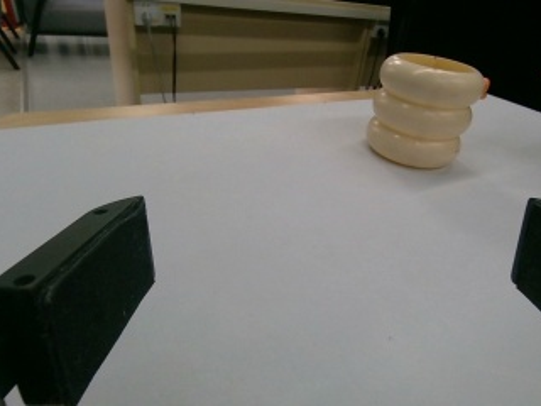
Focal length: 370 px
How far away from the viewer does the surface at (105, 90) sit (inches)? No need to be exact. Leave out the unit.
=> 100
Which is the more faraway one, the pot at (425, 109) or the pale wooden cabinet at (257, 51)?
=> pale wooden cabinet
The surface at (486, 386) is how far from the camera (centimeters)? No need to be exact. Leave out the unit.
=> 17
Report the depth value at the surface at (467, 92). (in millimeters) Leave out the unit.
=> 325
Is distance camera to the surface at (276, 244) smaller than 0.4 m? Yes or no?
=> Yes.
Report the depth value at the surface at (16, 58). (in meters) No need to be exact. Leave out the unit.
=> 2.96
